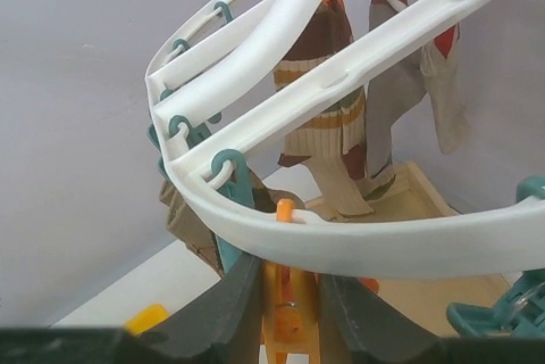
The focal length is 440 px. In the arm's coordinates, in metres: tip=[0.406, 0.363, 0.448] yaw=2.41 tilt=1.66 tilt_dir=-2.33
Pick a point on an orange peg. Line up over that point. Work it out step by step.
Orange peg: at (292, 319)
Where the gripper would land: (289, 258)
Gap right in the picture ≈ 0.001 m
Gap up in the picture ≈ -0.023 m
Picture right, in the arm's axes = (cos(yaw), sin(yaw)) = (cos(2.41), sin(2.41)) = (-0.744, 0.668)
Picture up, in the arm's axes = (-sin(yaw), cos(yaw)) = (-0.668, -0.744)
Move = gap right × picture right + gap up × picture up = 0.001 × (-0.744, 0.668) + (-0.023) × (-0.668, -0.744) = (0.015, 0.018) m
Goal = tip + move = (0.406, 0.363) + (0.015, 0.018) = (0.421, 0.381) m
Length of the move = √(0.015² + 0.018²) = 0.023 m
Lined up before the move (within 0.02 m)? 0.023 ≥ 0.02, so no
